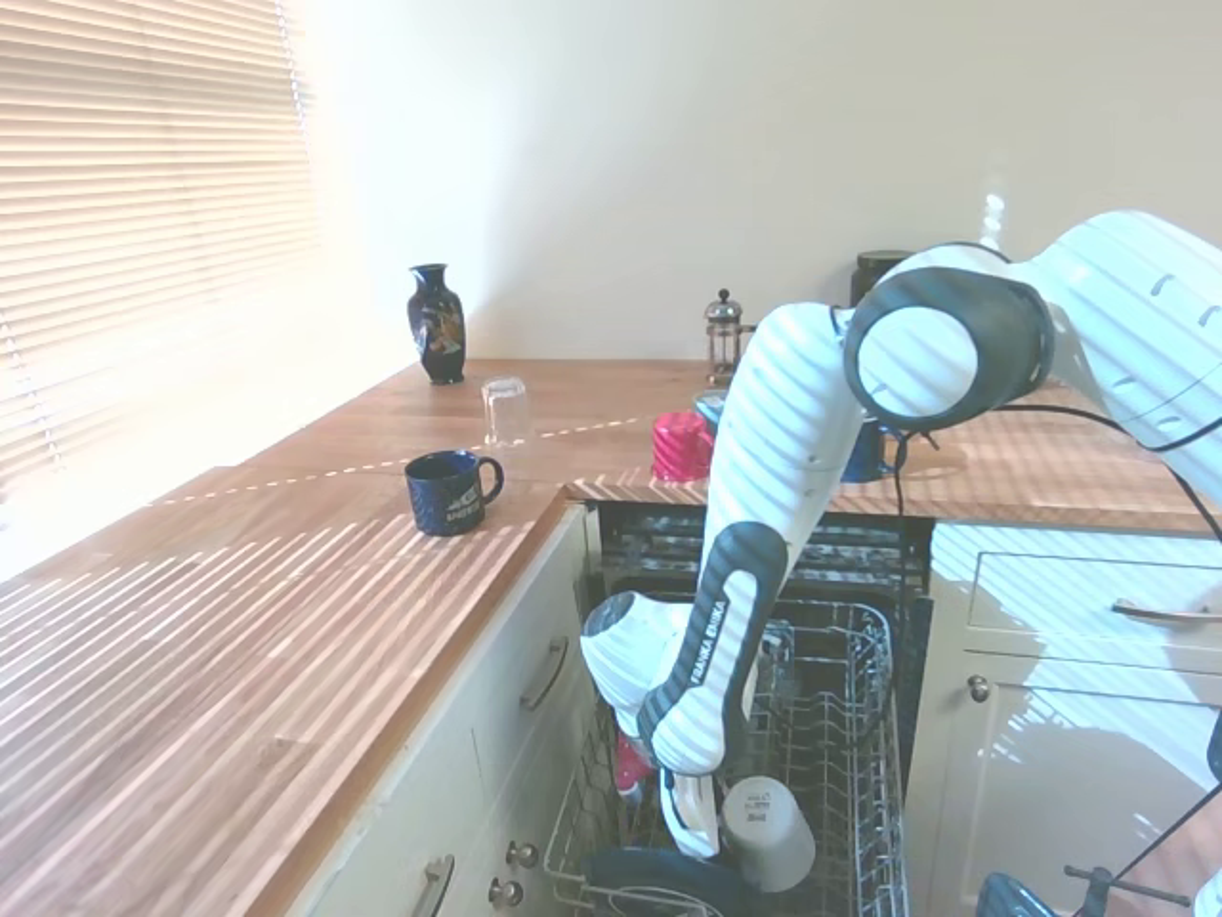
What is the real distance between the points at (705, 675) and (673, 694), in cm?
3.7
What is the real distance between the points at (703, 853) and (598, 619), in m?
0.254
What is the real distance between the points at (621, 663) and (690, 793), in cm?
14.8
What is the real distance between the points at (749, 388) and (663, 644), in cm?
29.4
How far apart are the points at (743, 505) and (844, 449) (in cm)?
9.4
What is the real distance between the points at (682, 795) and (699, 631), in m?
0.227
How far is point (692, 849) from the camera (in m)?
0.761
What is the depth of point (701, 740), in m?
0.655
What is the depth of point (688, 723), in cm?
65.5
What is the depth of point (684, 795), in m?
0.757
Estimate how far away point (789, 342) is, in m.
0.581
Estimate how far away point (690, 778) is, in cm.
78.0
